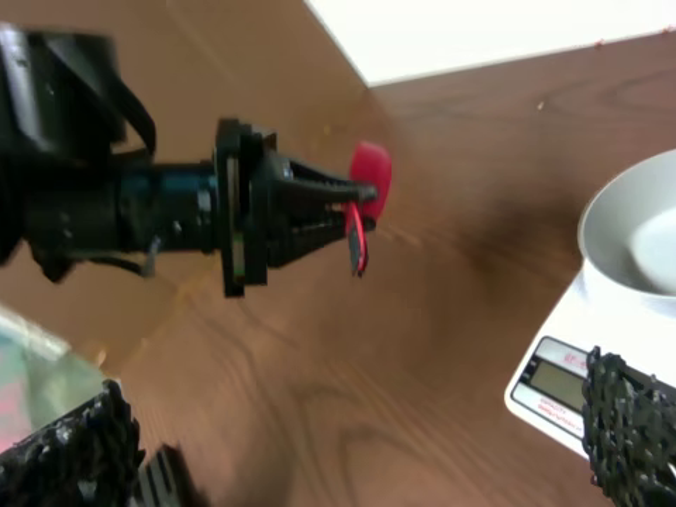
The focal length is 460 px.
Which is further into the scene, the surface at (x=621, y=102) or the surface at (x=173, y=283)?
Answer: the surface at (x=173, y=283)
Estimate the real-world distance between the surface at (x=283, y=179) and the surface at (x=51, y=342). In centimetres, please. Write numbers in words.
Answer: seventy-nine centimetres
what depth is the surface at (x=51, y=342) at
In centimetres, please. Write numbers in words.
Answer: eighty-four centimetres
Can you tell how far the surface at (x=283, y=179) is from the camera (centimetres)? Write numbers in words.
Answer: twenty-six centimetres
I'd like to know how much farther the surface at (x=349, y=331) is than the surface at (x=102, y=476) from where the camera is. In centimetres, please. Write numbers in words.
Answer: forty-four centimetres
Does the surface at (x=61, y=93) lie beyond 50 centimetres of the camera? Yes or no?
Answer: no
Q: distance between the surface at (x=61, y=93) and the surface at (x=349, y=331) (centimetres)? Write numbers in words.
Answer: thirty-eight centimetres
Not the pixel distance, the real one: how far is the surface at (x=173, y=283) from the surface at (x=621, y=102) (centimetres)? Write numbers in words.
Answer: eighty centimetres
